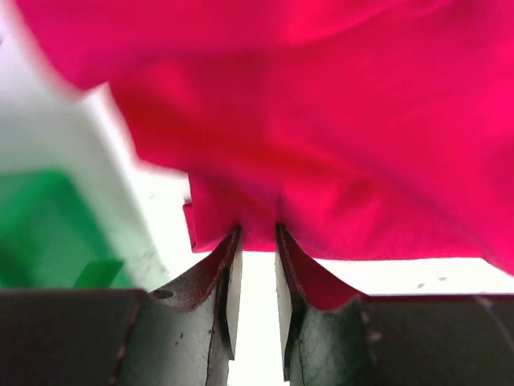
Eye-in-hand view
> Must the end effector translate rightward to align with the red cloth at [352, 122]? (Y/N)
Y.
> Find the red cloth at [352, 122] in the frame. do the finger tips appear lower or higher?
Lower.
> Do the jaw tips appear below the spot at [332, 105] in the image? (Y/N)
Y.
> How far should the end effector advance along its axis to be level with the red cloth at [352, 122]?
1.8 cm.
